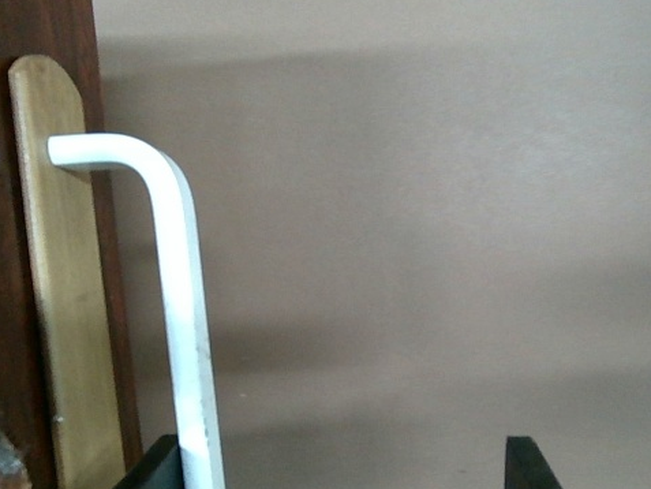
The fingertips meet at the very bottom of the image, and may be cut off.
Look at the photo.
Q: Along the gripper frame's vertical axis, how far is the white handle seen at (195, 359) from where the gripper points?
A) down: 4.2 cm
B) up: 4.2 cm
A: B
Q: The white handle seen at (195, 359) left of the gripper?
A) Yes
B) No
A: A
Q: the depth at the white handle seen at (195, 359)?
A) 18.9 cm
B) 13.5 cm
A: B
